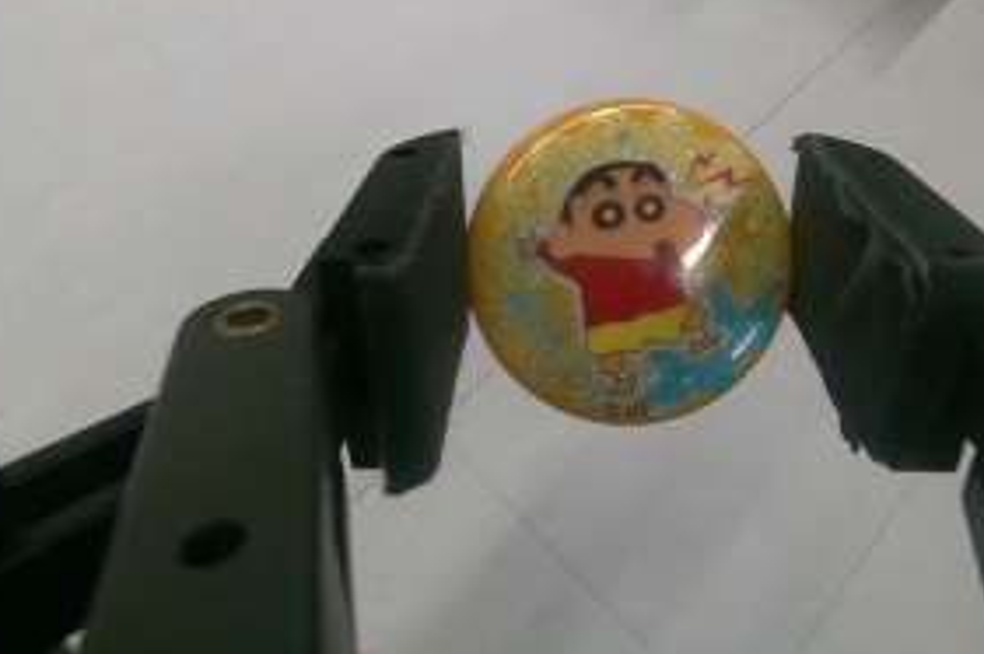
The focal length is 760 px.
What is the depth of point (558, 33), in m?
0.24
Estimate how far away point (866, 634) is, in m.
0.17
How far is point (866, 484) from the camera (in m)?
0.18
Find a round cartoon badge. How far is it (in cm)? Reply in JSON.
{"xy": [632, 222], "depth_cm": 9.2}
